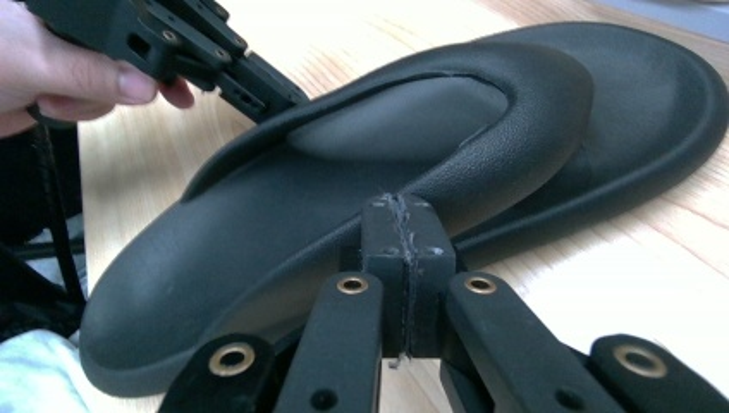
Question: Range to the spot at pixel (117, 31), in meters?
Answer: 0.149 meters.

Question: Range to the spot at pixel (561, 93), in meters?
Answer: 0.114 meters.

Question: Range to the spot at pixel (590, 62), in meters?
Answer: 0.167 meters.

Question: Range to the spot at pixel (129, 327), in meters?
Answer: 0.166 meters.

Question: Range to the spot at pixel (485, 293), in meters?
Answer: 0.070 meters.

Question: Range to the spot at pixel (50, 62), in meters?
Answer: 0.158 meters.

